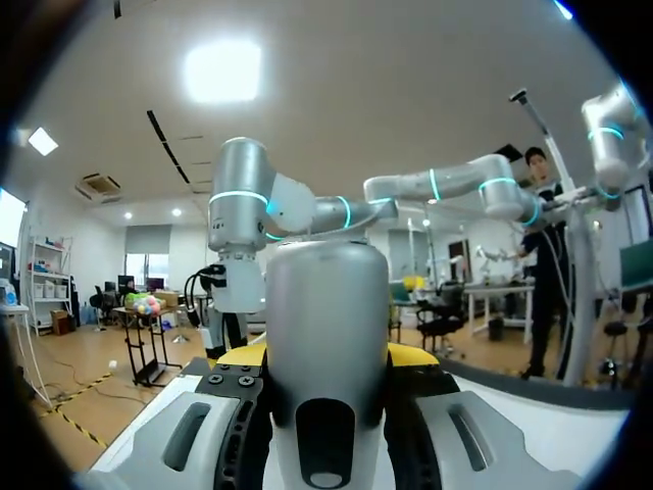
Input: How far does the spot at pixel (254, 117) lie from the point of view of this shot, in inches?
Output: Around 72 in
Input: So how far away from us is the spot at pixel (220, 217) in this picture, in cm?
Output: Around 28 cm
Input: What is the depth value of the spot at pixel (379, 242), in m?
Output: Around 5.58 m
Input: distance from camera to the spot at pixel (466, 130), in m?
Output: Around 1.96 m
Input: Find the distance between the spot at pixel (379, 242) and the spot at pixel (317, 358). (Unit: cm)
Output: Around 566 cm
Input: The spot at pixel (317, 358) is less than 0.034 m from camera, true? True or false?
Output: False
